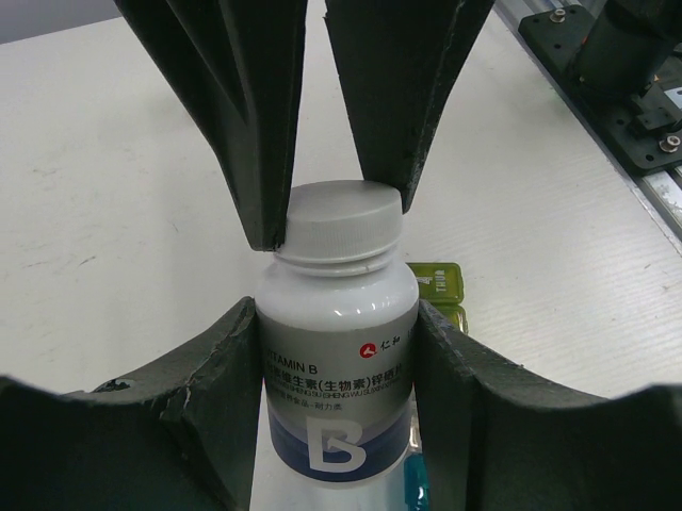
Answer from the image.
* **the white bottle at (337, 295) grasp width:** 4 cm.
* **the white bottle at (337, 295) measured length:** 9 cm.
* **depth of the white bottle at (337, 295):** 11 cm.
